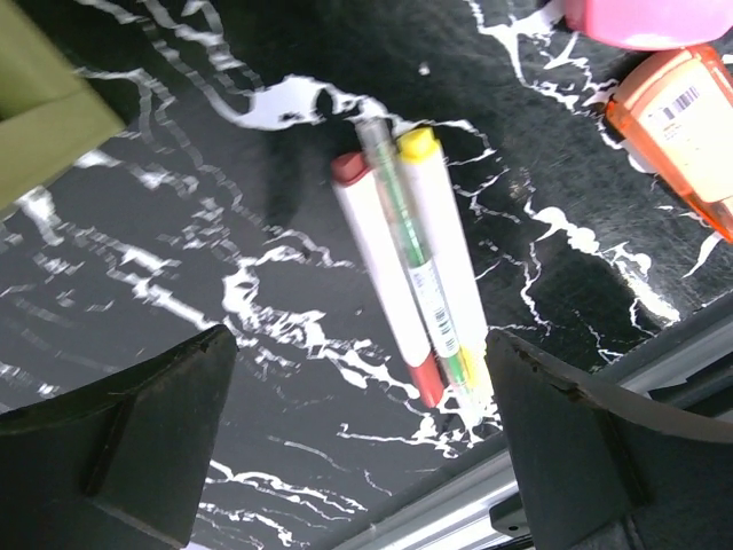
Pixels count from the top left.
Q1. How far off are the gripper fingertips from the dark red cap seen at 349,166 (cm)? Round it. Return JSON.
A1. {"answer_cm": 6}

